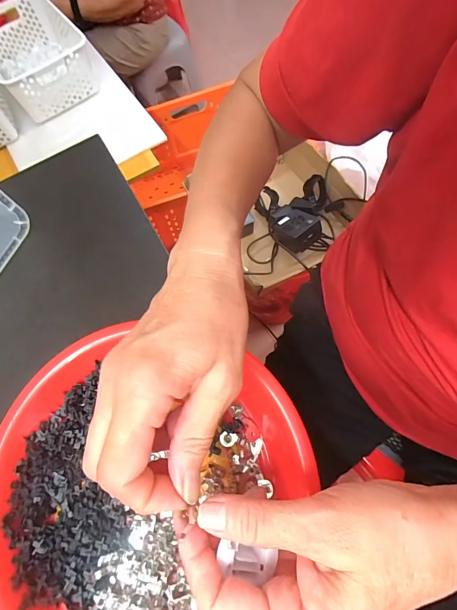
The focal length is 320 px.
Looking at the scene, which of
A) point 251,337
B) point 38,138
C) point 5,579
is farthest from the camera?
point 251,337

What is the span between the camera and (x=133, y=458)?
13.9 centimetres

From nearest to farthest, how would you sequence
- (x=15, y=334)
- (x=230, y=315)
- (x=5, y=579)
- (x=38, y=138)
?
(x=230, y=315), (x=5, y=579), (x=15, y=334), (x=38, y=138)

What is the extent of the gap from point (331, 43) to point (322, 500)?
256 millimetres

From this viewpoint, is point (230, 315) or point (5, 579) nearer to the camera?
point (230, 315)

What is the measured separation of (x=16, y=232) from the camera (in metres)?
0.317

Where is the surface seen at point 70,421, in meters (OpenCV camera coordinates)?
(-0.125, 0.091, 0.247)

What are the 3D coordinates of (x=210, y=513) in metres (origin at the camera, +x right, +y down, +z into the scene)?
(-0.010, 0.103, 0.162)

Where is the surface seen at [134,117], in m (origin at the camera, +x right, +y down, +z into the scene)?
(-0.228, -0.451, 0.749)

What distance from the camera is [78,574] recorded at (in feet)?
0.708

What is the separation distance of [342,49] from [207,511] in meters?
0.272

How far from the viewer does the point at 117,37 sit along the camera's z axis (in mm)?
971

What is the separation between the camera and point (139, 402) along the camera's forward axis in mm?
138

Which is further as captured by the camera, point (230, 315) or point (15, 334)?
point (15, 334)

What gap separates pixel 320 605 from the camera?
138 millimetres

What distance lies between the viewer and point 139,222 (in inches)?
12.78

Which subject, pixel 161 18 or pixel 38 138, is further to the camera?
pixel 161 18

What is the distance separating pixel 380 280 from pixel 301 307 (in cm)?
16.6

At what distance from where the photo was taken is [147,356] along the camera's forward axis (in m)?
0.145

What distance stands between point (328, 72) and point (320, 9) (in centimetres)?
3.4

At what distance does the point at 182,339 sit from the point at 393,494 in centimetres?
12.1

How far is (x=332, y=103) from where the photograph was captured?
22.2 centimetres

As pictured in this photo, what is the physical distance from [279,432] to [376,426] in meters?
0.218
